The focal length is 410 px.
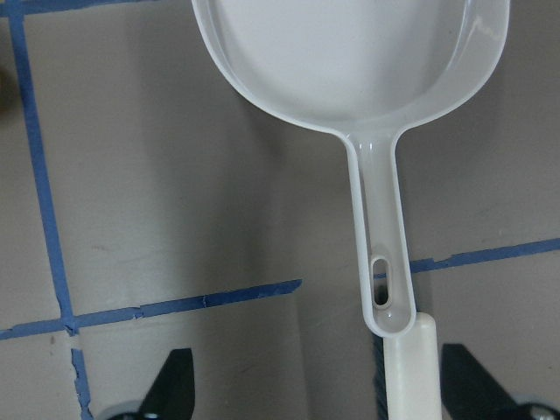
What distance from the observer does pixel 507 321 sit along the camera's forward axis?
0.35 meters

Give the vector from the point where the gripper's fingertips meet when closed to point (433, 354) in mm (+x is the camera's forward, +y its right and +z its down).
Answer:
(130, 96, 45)

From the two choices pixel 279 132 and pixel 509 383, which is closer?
pixel 279 132

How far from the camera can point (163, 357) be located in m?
0.33

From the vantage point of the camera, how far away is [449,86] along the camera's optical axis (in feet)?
1.01

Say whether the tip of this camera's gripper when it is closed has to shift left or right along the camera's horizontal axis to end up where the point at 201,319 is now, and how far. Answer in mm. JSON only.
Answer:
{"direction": "left", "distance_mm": 78}

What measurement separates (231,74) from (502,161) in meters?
0.23

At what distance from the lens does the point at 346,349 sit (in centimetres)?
34.0

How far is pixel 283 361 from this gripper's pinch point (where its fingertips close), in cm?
18.8

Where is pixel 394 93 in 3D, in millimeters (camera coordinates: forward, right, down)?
(323, 89, -94)

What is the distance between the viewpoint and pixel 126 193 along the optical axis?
315mm

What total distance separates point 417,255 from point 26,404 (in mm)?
338

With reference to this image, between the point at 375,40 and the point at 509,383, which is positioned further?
the point at 509,383

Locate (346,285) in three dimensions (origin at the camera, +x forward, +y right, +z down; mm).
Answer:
(335, 53, 61)

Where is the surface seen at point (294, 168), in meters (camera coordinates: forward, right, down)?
(0.324, 0.010, -0.035)

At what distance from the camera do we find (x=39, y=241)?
313mm

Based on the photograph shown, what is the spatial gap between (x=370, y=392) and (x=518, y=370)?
133 mm

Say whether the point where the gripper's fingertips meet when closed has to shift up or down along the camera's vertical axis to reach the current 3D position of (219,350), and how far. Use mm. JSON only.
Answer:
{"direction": "down", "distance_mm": 56}

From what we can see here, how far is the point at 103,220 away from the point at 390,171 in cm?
21.8

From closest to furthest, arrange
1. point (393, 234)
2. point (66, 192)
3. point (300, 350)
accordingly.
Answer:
point (393, 234) < point (66, 192) < point (300, 350)

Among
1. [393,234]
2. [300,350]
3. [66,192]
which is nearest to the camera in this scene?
[393,234]

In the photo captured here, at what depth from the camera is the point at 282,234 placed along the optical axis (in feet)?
1.08

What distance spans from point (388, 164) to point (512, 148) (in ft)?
0.49

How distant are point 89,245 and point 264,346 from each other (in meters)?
0.16

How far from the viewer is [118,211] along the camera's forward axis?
1.036 feet

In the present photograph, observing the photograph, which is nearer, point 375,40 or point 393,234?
point 393,234

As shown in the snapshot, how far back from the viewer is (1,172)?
30.6 centimetres
